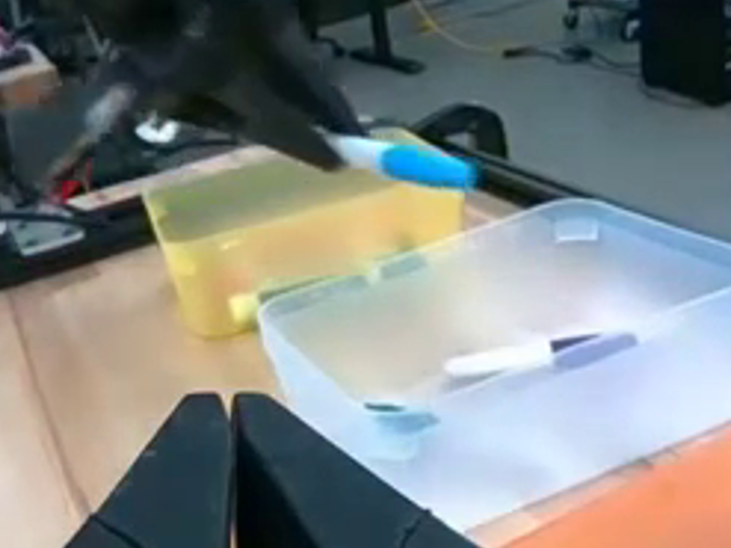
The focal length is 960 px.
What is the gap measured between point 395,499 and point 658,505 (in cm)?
24.5

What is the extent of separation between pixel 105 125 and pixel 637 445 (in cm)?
25.1

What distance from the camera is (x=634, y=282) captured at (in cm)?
49.1

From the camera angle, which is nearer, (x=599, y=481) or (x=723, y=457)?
(x=723, y=457)

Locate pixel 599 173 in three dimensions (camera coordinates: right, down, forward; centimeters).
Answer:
(67.3, -30.0, 309.6)

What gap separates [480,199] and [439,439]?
36.5cm

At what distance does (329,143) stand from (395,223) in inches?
7.86

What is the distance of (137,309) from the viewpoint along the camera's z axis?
2.086 ft

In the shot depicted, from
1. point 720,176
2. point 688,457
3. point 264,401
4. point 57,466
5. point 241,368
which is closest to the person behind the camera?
point 264,401

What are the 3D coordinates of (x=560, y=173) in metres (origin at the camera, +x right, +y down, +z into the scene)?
(0.571, -0.307, 3.138)

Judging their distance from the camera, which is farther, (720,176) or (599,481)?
(720,176)

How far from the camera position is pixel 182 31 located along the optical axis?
357 millimetres

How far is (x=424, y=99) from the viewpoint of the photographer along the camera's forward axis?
4.12 meters

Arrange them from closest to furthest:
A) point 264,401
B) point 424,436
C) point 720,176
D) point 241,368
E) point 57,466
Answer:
point 264,401 < point 424,436 < point 57,466 < point 241,368 < point 720,176

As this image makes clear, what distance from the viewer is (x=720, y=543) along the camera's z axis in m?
0.32

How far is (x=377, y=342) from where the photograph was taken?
0.49 metres

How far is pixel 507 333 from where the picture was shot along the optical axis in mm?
521

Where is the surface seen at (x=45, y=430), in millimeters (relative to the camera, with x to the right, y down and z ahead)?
(-173, 86, 501)

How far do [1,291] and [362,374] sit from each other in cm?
35.0

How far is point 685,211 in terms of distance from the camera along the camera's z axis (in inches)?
107.44

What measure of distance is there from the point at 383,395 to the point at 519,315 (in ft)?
0.27

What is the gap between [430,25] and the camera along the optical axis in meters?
5.04

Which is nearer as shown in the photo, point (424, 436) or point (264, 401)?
point (264, 401)
